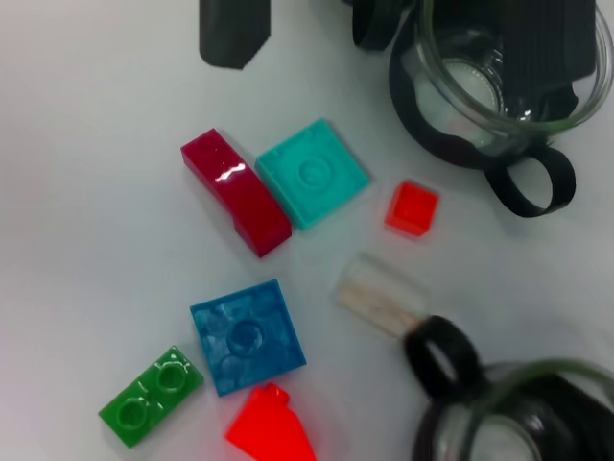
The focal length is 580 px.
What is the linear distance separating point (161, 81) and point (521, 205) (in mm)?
150

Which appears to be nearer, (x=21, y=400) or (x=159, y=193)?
(x=21, y=400)

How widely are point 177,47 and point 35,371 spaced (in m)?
0.130

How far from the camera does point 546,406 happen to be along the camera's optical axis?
202 millimetres

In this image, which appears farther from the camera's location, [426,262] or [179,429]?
[426,262]

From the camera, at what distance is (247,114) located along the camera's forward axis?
0.230 m

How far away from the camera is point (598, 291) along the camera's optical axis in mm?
239

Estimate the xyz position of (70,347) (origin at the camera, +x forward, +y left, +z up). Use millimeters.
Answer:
(195, 81, -38)

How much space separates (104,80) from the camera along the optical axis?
0.222 m

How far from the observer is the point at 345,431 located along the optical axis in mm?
206

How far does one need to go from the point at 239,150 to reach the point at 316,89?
1.66 inches

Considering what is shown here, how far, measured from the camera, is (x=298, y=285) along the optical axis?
0.216m

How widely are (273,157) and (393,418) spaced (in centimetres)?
10.4

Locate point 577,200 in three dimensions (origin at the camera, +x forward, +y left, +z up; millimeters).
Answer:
(249, -112, 14)

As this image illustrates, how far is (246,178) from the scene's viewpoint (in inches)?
8.37

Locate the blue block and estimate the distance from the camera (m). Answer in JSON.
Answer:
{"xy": [247, 334], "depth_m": 0.201}

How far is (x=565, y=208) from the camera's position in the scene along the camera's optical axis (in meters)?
0.247

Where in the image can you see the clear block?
[379, 293]
